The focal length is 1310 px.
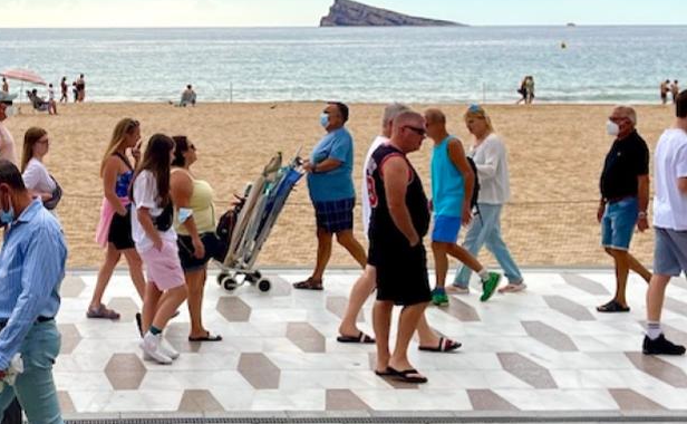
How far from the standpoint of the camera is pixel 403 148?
825 cm

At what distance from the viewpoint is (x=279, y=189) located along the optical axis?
11.0 metres

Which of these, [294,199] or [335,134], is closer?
[335,134]

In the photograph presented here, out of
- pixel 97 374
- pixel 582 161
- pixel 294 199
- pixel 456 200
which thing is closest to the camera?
pixel 97 374

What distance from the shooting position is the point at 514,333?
955 centimetres

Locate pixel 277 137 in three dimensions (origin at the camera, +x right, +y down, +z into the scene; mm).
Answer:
(-1541, -1731, 30589)

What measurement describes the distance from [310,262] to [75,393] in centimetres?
479

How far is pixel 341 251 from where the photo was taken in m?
13.9

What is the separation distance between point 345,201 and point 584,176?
436 inches

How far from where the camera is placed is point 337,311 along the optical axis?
33.7 feet

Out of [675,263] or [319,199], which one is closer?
[675,263]

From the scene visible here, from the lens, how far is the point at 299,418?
757 centimetres

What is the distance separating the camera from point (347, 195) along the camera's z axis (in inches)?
423

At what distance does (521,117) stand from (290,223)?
23497 millimetres

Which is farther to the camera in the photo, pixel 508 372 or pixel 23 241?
pixel 508 372

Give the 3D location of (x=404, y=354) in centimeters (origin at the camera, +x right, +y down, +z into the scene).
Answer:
(38, 90, 827)

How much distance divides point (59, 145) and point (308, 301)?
18.8 m

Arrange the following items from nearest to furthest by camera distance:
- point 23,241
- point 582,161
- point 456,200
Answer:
1. point 23,241
2. point 456,200
3. point 582,161

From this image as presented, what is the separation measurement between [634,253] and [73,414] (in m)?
7.28

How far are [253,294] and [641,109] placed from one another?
33.6 meters

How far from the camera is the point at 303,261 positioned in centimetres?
1292

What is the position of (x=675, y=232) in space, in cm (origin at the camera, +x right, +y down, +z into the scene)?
(222, 14, 867)

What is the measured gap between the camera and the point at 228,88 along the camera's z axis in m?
76.7
